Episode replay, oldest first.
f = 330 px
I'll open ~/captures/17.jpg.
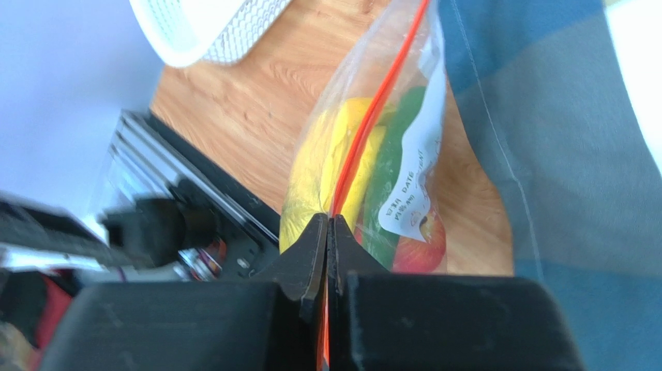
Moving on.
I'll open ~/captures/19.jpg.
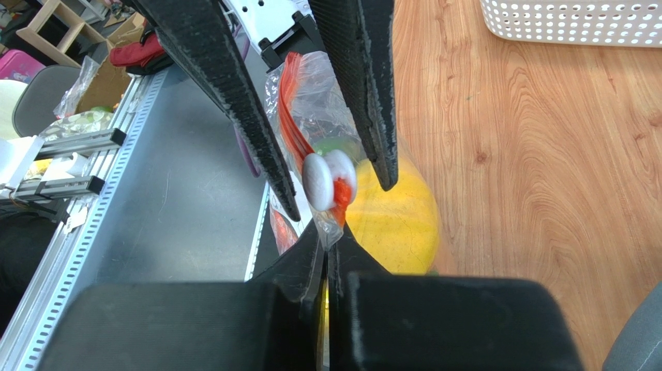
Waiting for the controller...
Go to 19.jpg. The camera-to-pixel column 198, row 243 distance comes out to 18.9 inches.
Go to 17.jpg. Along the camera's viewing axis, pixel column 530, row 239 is 9.6 inches out.
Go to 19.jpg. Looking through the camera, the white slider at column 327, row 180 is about 3.5 inches away.
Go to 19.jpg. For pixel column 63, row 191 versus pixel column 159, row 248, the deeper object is pixel column 63, row 191.
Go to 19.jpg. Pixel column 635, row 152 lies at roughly 12.5 inches from the camera.
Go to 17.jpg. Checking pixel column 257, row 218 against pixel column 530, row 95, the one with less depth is pixel column 530, row 95.
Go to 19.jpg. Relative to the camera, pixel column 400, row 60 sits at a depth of 19.4 inches.
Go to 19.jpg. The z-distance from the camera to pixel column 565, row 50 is 15.5 inches.
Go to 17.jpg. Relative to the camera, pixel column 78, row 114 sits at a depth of 22.6 inches.
